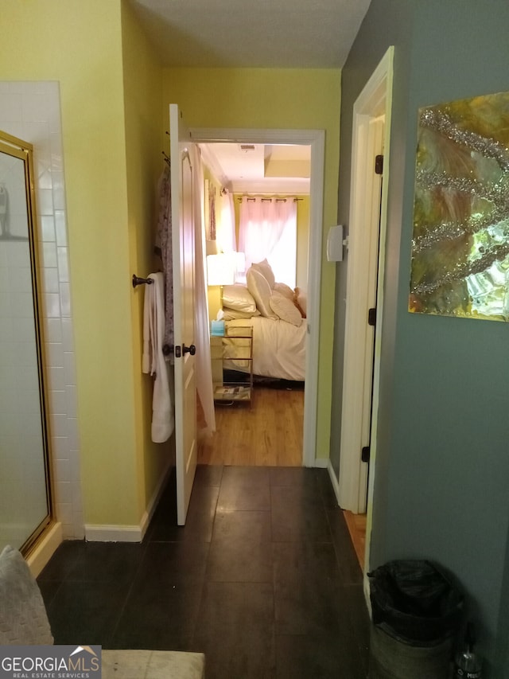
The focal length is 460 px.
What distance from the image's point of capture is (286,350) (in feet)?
15.3

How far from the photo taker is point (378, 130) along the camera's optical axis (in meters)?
2.22

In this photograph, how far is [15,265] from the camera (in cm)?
206

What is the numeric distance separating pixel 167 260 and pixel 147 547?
1417 mm

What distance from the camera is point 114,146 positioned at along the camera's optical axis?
1.98 m

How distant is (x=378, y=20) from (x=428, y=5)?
1.73 feet

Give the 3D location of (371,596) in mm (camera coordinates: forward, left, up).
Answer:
(1434, -363, -800)

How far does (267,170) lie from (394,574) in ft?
17.5

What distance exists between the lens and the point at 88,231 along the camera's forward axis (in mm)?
2031

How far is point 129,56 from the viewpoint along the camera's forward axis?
2.03 meters

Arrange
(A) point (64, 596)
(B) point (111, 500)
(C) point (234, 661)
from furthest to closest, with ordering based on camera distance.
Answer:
(B) point (111, 500) > (A) point (64, 596) > (C) point (234, 661)

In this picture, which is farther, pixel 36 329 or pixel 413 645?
pixel 36 329

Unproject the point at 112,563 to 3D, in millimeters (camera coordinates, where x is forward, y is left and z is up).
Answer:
(2119, 653, -1028)

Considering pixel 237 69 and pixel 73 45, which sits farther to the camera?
pixel 237 69

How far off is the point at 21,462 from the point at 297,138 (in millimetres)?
2337

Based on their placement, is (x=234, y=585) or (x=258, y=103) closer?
(x=234, y=585)

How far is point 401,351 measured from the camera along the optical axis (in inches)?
60.4

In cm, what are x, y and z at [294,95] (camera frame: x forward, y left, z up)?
(272, -24, 144)

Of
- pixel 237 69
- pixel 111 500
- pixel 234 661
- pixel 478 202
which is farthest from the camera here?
pixel 237 69

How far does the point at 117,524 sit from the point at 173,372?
81cm

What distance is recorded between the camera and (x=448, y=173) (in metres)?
1.36

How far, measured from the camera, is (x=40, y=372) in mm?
2131

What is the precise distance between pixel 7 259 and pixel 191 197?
1.02 m
